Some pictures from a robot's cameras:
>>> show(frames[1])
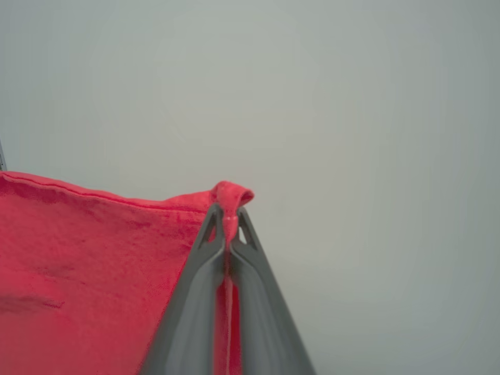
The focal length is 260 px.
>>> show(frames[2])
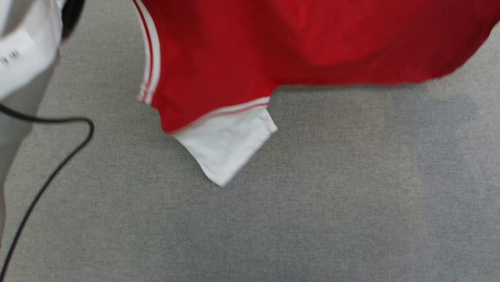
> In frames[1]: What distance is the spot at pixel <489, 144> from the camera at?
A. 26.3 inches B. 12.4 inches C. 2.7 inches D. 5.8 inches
B.
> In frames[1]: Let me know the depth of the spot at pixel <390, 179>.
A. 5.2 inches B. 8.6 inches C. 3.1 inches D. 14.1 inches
D.
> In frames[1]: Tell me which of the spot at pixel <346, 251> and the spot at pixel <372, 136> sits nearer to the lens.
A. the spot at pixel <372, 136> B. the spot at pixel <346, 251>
A.
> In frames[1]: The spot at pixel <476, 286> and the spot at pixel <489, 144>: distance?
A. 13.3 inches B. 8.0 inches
B.
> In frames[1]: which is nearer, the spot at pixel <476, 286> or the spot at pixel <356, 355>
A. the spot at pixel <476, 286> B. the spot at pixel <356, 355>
A.
